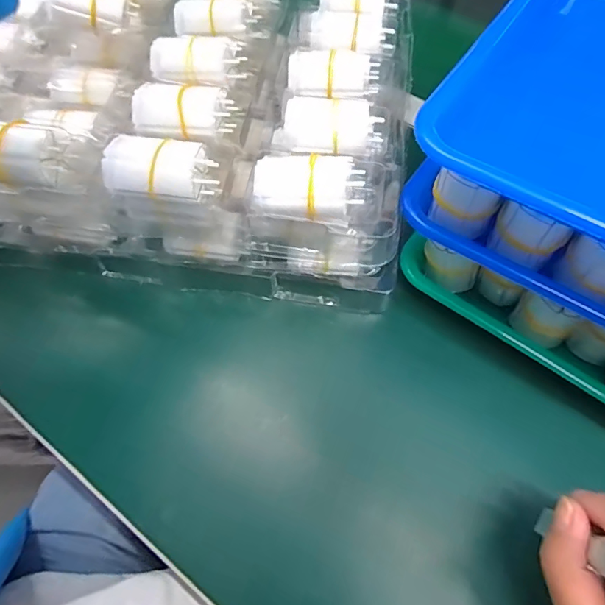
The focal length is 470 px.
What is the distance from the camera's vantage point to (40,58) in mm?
384

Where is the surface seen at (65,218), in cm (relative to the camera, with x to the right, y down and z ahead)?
(-17.6, -6.5, 35.1)

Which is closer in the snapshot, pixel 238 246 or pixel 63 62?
pixel 238 246

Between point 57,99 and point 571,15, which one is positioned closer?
point 571,15

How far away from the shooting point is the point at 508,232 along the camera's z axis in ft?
0.874

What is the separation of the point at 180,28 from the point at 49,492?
463mm

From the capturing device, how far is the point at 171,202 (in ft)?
0.965

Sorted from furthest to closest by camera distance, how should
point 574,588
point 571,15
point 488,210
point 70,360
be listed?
point 70,360 → point 571,15 → point 488,210 → point 574,588

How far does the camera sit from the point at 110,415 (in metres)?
0.538

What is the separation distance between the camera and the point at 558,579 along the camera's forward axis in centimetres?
22.1

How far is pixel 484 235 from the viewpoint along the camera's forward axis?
29.7 centimetres

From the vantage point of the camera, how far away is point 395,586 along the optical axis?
18.16 inches

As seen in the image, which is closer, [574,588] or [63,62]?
[574,588]

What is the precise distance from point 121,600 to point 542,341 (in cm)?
32.8

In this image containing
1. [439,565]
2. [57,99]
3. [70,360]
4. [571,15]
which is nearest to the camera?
[571,15]

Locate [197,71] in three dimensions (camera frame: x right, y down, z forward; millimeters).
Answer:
(-76, -169, 324)

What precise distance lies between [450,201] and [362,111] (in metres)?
0.084

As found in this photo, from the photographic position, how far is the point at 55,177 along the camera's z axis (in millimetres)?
299

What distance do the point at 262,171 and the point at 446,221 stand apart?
125 millimetres

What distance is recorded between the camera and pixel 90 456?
530 mm

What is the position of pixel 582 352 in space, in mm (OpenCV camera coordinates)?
(199, 33, 328)

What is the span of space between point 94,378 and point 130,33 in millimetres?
349

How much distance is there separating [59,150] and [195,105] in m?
0.090
